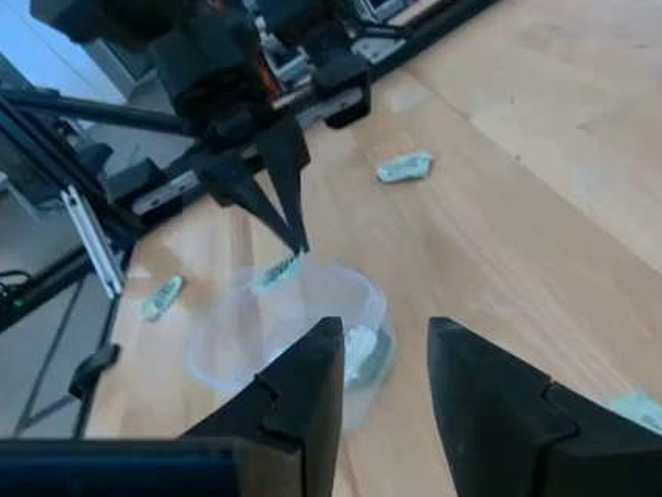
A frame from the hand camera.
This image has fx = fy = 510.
depth from camera for the point at 517,226
[cm] 32.5
Who's farther from the camera here, the point at 355,231 or the point at 240,173? point at 355,231
What's the distance to the point at 304,416 from the camera position, in cm? 6.4
How much distance separates the camera from the point at 580,203, in cm? 31.0
